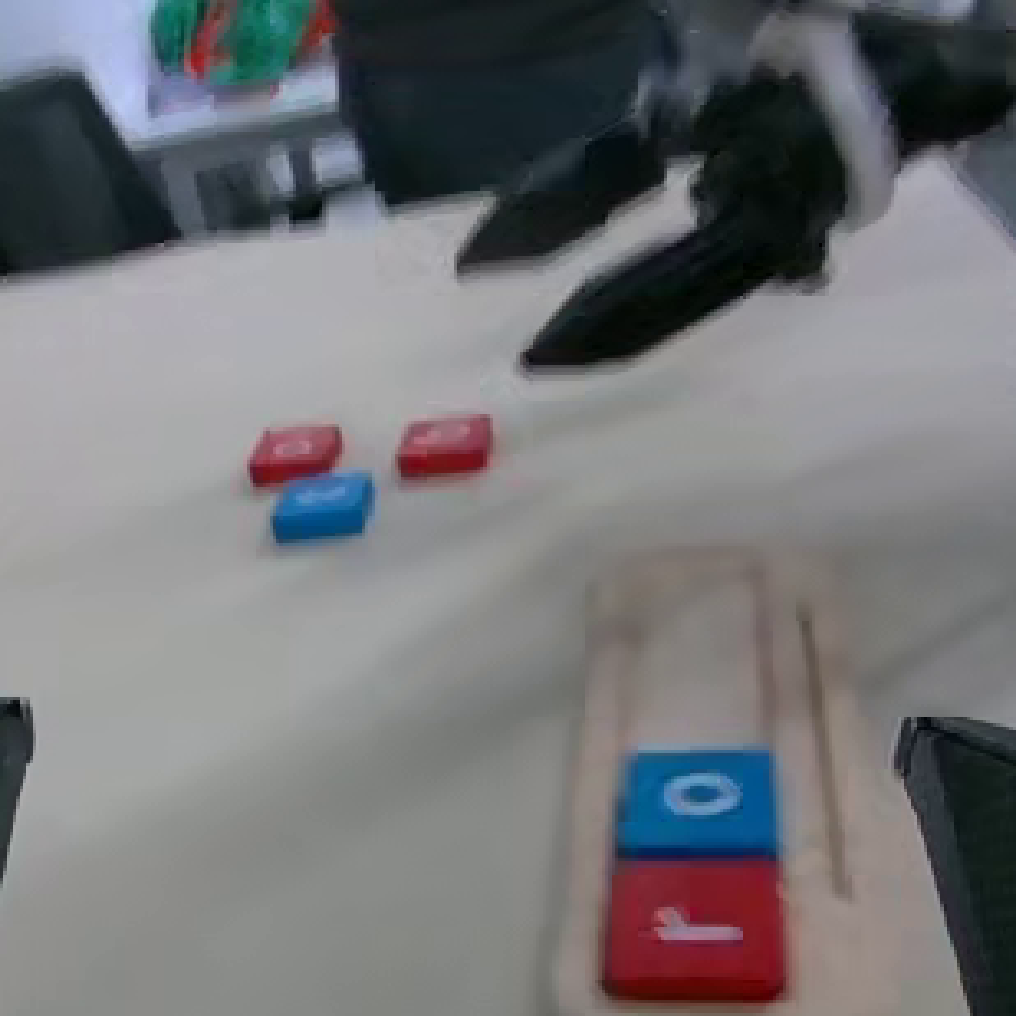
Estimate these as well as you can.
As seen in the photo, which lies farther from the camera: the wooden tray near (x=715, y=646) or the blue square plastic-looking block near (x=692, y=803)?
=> wooden tray
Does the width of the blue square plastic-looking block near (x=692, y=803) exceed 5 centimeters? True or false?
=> false
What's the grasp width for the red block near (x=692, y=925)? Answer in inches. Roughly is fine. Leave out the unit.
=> 1
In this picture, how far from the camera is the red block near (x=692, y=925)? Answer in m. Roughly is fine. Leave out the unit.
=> 0.21
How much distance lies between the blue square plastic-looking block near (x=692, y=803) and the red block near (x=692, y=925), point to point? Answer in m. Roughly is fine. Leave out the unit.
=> 0.03
